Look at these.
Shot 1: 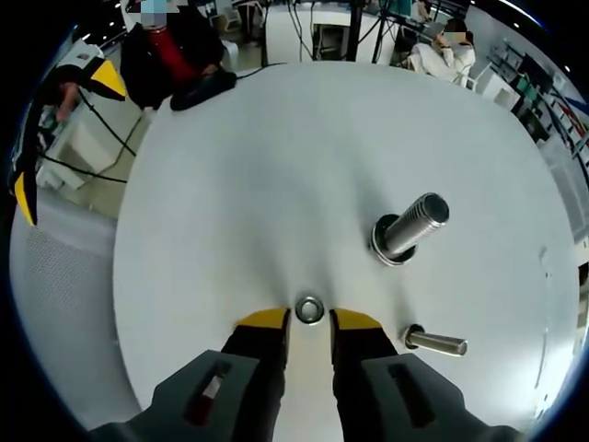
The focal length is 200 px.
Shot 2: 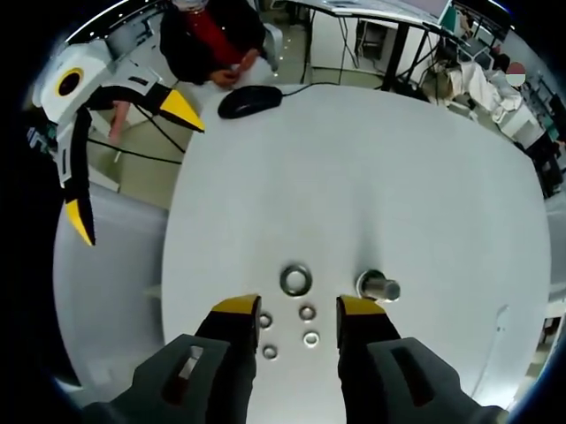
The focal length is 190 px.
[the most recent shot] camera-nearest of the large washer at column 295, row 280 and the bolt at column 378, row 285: bolt
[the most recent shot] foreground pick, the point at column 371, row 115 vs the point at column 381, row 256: point at column 381, row 256
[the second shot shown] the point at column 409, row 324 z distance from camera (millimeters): 167
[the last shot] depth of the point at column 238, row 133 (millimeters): 261
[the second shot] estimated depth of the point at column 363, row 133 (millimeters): 244
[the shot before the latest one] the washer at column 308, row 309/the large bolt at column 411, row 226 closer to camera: large bolt
